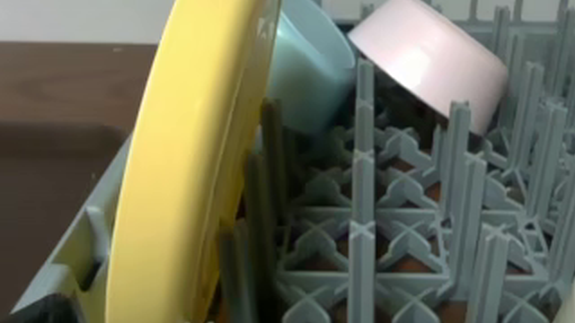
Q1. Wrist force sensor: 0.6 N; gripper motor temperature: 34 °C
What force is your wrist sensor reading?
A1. My wrist force sensor reads 0.6 N.

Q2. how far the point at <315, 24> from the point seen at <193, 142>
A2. 26.6 centimeters.

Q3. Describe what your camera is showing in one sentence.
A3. A close-up of a grey rack with upright prongs, holding a large yellow dish in the foreground with a light blue and a pink piece of dishware behind it.

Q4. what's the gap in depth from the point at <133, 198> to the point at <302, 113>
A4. 21.1 centimeters.

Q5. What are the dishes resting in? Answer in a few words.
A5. A grey plastic dish rack

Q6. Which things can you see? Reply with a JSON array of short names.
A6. ["yellow dish", "light blue cup or bowl", "pink cup or bowl", "grey dish rack"]

